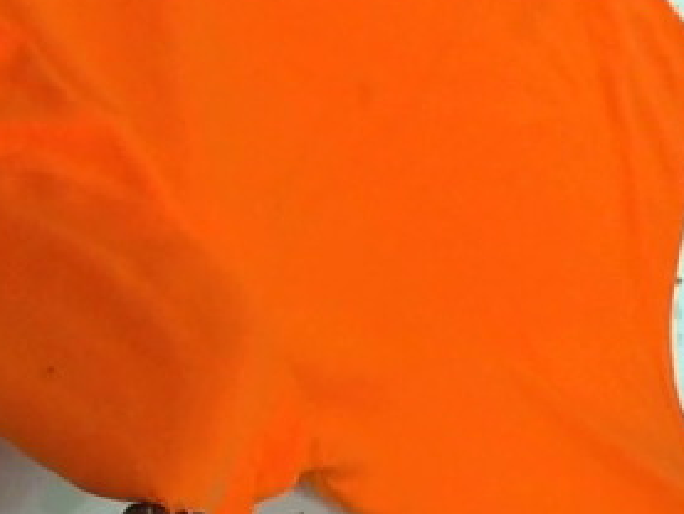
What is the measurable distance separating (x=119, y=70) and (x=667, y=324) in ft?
1.44

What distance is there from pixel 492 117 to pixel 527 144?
0.03m

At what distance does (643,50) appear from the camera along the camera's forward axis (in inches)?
26.02

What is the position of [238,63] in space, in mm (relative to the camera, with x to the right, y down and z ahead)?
(-43, -78, 401)

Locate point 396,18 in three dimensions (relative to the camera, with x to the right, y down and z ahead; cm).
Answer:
(2.4, -11.3, 48.4)

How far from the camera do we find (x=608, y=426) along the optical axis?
55.6cm

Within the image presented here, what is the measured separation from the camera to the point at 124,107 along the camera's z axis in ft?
1.11

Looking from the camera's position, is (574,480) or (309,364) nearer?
(309,364)

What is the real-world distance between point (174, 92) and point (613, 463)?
12.91 inches

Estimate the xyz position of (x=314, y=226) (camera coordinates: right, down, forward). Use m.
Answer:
(-0.013, -0.013, 0.427)

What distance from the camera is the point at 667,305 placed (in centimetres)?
65.8

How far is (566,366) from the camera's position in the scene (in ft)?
1.82

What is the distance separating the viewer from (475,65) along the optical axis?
1.729 feet

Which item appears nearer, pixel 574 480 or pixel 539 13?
pixel 574 480

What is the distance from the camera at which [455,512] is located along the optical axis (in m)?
0.46

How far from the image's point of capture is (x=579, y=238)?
59.1 centimetres

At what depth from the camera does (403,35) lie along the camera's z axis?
0.49 m

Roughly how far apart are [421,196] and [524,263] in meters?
0.09

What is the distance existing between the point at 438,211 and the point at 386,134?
5.0 centimetres

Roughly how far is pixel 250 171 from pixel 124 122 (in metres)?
0.08

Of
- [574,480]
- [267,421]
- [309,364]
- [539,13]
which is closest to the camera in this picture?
[267,421]

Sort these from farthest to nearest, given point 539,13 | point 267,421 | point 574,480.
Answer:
point 539,13, point 574,480, point 267,421
